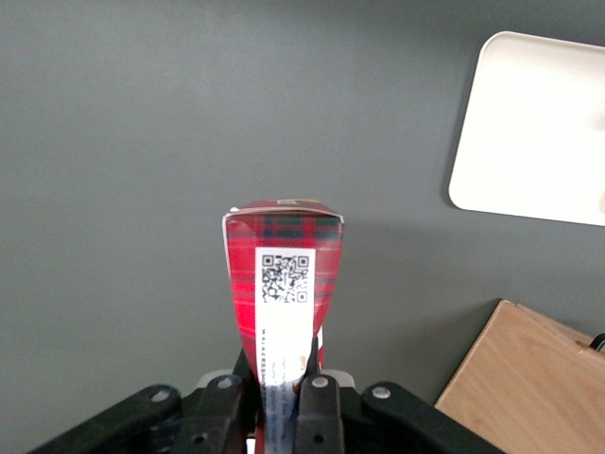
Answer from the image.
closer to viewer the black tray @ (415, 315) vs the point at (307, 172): Not visible
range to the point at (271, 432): 124mm
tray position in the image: (529, 122)
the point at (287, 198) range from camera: 583mm
